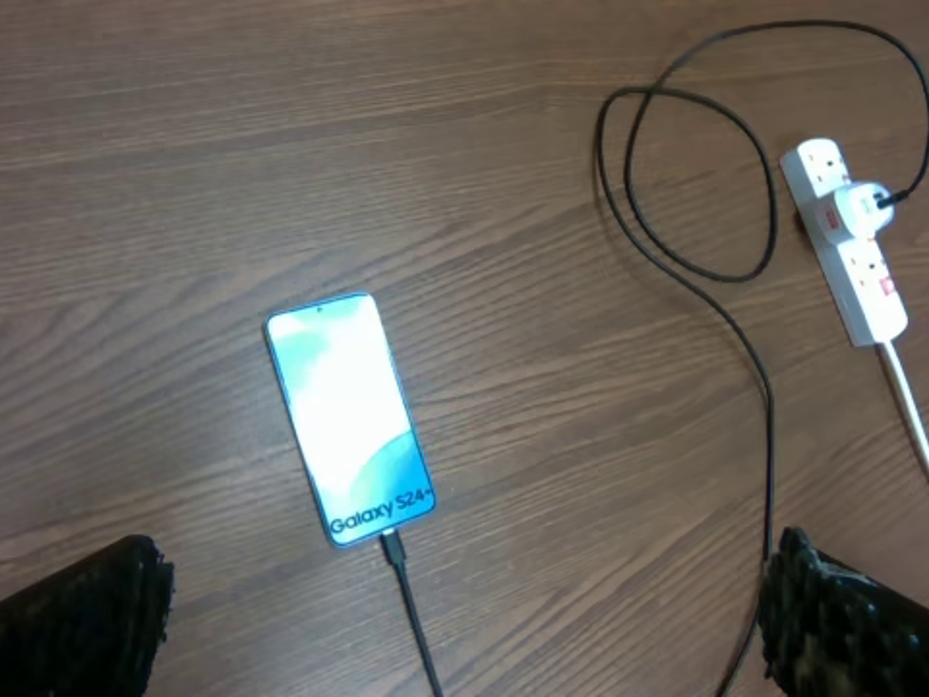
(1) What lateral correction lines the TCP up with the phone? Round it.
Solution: 9 cm left
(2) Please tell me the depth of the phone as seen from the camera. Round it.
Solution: approximately 42 cm
